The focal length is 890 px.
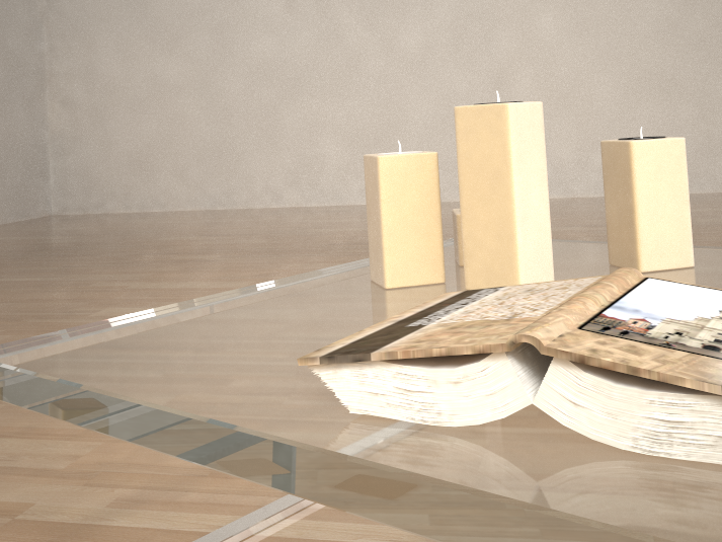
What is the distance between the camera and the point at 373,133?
15.1ft

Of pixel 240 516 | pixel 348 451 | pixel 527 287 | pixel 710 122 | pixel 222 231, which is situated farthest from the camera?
pixel 710 122

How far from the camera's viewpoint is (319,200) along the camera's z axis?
475 cm

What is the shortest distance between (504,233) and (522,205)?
32mm

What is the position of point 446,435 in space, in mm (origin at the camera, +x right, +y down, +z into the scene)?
(46, 86, 507)

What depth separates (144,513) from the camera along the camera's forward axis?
1078mm

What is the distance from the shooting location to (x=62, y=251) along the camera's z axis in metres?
3.49

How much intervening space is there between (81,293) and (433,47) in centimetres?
251

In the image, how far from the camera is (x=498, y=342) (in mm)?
484

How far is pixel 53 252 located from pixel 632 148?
9.69 ft

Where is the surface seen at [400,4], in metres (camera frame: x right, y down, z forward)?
(0.20, -1.36, 4.44)

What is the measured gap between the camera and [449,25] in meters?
4.39

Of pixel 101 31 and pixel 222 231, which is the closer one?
pixel 222 231

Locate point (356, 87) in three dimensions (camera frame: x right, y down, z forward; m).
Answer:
(-0.02, -0.95, 4.58)

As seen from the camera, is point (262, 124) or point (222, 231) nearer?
point (222, 231)

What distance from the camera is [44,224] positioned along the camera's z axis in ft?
15.4

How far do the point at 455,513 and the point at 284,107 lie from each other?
14.5ft

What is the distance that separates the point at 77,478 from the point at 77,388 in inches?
23.1

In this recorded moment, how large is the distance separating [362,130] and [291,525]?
3729 mm

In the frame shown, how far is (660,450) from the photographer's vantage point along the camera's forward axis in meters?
0.45

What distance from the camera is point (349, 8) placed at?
4517 millimetres

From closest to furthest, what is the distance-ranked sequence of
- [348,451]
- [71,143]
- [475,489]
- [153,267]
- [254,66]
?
[475,489]
[348,451]
[153,267]
[254,66]
[71,143]

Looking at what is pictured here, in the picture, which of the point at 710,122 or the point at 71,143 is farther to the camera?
the point at 71,143
